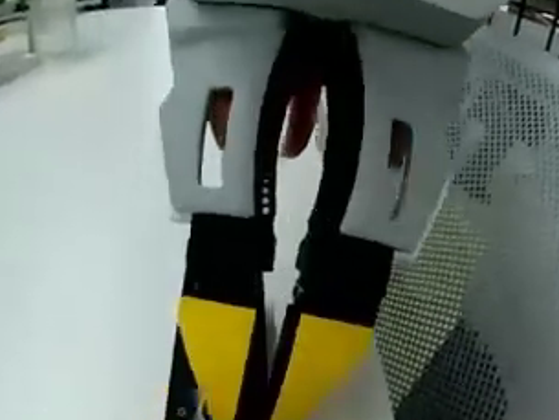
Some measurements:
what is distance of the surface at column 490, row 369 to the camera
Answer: About 16.2 centimeters.
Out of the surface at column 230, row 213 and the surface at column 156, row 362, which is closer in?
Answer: The surface at column 230, row 213.
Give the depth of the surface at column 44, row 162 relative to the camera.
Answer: About 27.8 centimeters.
